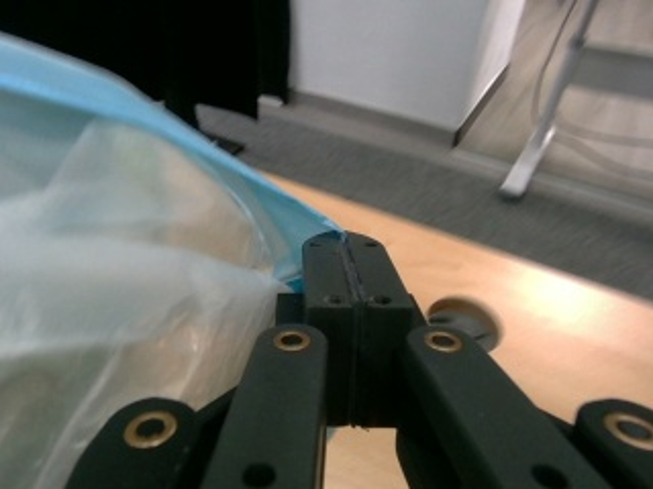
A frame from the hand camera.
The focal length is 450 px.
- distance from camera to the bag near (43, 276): 6.1 in
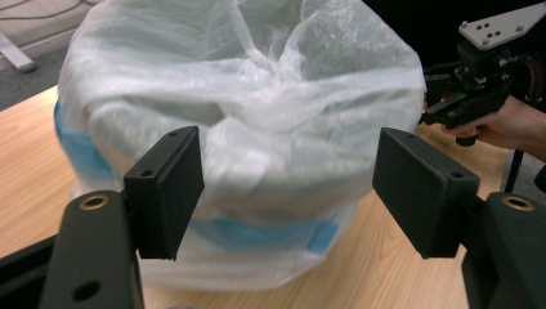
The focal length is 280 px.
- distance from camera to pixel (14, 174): 12.7 in
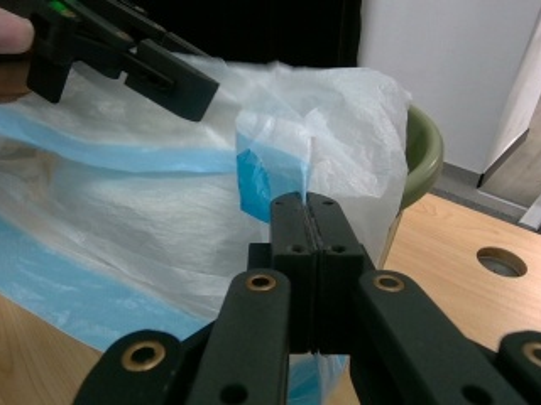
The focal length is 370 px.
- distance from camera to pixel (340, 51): 58.5 in
